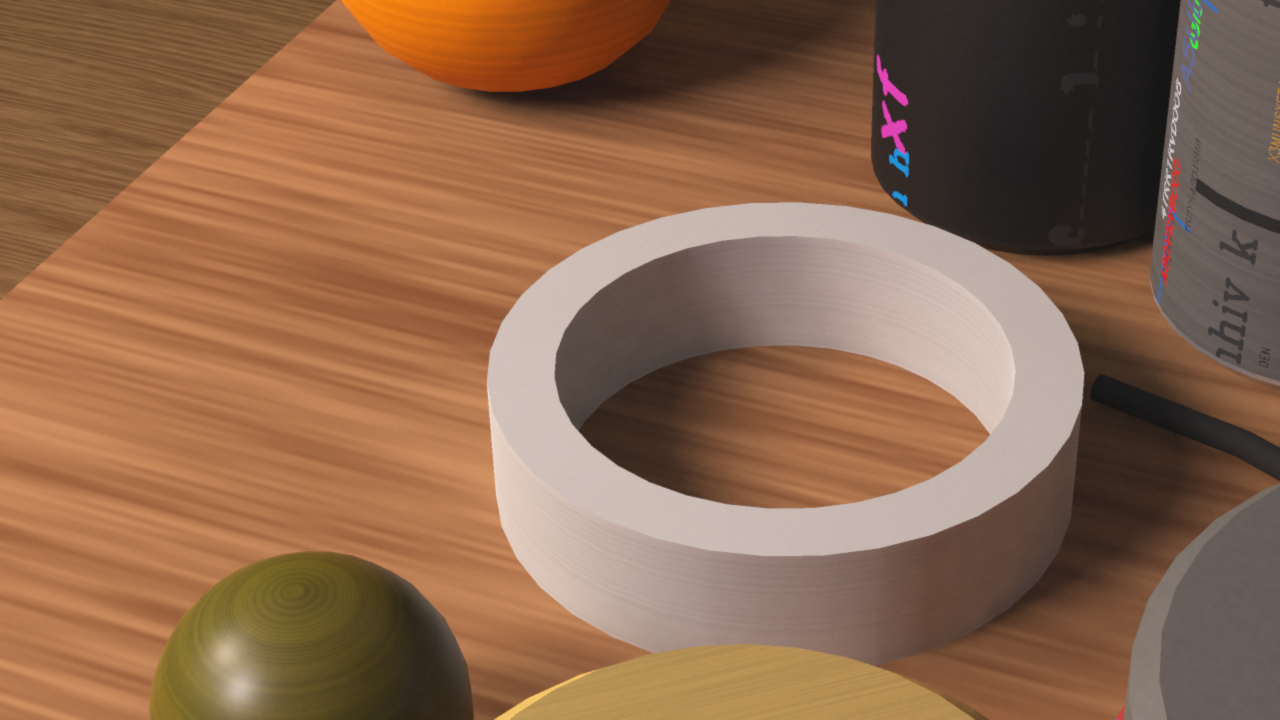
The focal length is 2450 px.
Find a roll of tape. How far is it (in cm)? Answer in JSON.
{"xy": [786, 559], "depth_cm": 36.6}
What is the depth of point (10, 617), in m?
0.395
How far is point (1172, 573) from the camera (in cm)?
19.1
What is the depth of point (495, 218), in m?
0.487
